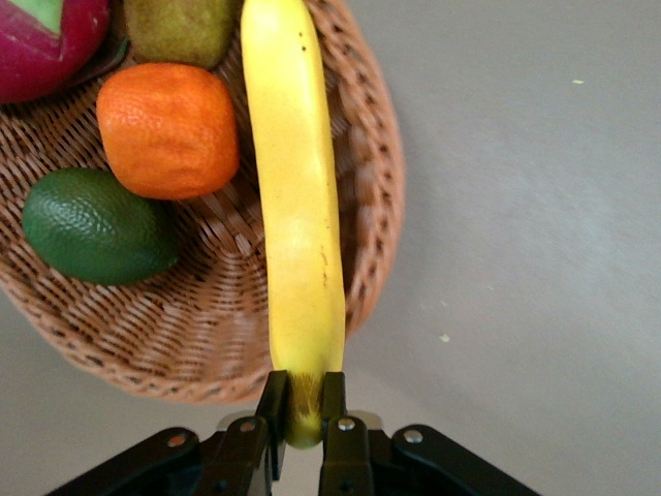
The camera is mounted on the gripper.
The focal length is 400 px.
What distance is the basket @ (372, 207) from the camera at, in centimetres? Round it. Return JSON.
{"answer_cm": 20}
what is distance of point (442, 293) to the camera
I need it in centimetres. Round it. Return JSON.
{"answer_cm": 27}
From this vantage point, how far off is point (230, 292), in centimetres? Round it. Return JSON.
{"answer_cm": 27}
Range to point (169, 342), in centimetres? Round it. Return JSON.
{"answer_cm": 25}
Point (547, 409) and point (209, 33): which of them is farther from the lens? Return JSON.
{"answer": "point (547, 409)"}
